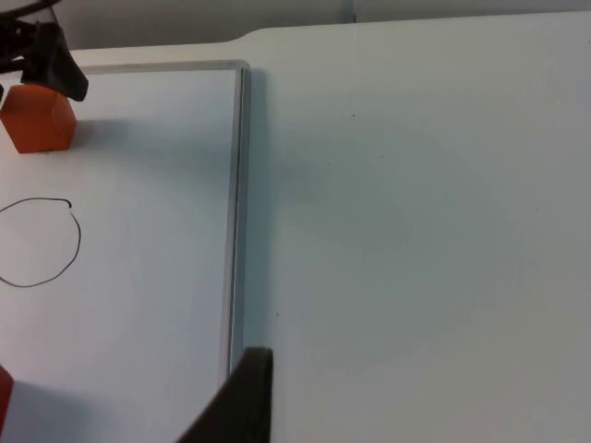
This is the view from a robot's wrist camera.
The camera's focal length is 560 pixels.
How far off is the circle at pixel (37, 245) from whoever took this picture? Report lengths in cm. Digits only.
49.6
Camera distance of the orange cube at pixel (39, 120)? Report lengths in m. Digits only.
0.546
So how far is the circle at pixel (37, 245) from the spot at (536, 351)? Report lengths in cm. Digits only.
41.6
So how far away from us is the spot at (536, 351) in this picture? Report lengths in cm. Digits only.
41.4
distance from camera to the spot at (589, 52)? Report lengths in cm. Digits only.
66.2
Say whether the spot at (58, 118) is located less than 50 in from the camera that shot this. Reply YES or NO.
YES.
